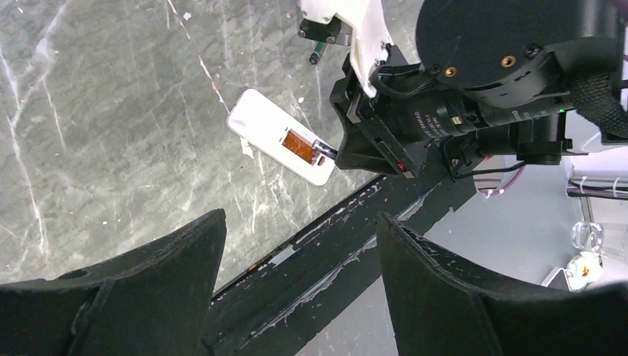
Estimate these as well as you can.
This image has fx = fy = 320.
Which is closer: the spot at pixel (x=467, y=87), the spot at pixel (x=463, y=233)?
spot at pixel (x=467, y=87)

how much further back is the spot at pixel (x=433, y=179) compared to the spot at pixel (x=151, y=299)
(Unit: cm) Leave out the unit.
40.5

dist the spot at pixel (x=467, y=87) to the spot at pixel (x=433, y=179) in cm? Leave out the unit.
37.5

